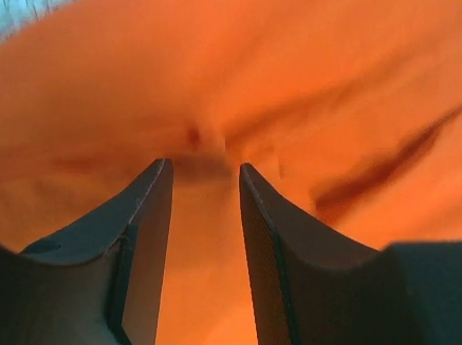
**Is the cloth located at <347, 39> to your left, gripper-wise?**
no

**Forward gap along the gripper's axis between gripper tips and the cloth located at <347, 39>?**
5.3 cm

